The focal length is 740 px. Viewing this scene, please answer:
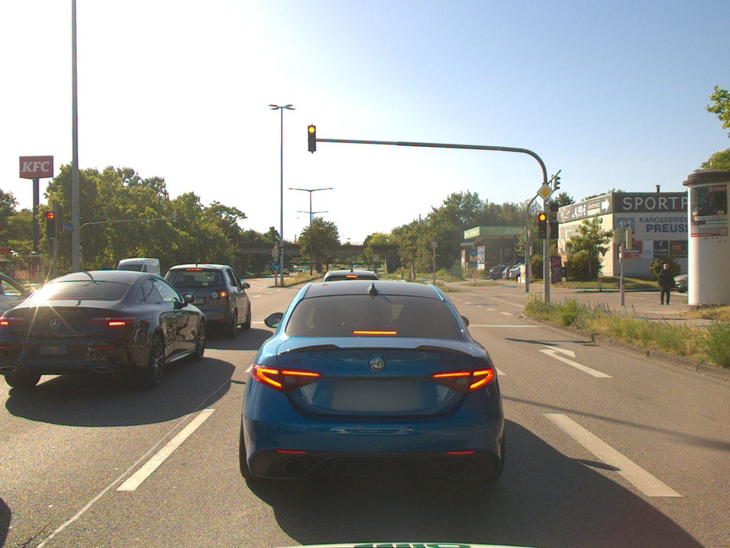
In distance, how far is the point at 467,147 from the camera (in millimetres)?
24753

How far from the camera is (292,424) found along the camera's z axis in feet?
15.1

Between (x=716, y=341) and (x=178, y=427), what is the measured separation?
8.40 m

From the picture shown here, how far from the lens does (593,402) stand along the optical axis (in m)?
8.78

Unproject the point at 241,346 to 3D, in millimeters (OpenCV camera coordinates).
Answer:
(-2449, 1358, 14600)

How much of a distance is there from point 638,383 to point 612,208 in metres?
47.8

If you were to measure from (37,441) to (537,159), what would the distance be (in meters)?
20.8

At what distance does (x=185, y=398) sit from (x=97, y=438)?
2.10 meters

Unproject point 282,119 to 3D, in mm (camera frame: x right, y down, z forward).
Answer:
(-6876, -12214, 61338)

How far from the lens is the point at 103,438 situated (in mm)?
6697

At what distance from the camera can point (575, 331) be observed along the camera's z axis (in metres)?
18.5

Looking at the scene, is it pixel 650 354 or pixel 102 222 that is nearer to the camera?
pixel 650 354

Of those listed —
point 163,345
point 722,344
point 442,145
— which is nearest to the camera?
point 163,345

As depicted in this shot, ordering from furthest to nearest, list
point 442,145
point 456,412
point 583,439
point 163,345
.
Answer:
point 442,145, point 163,345, point 583,439, point 456,412

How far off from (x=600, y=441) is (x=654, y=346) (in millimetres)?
8037

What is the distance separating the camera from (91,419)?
297 inches

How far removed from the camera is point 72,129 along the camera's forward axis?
2550 cm

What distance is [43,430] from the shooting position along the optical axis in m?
7.13

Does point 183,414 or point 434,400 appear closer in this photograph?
point 434,400

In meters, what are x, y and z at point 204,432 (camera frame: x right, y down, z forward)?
(-1.49, 1.40, 6.89)

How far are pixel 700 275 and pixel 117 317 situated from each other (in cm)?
1918

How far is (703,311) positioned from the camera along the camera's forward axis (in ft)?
67.6

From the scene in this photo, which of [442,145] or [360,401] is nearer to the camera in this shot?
[360,401]
